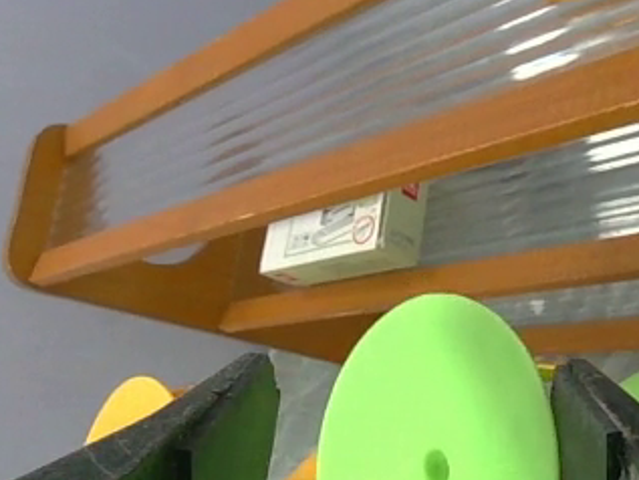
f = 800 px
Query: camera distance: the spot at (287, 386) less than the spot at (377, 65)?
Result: no
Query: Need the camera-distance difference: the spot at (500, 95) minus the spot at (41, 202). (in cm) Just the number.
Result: -28.7
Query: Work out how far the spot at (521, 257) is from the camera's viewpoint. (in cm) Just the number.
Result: 38.5
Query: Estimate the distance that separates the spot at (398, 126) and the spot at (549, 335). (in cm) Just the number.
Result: 30.4
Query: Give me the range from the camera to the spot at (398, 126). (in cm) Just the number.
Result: 27.6
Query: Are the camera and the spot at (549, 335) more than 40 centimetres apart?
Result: yes
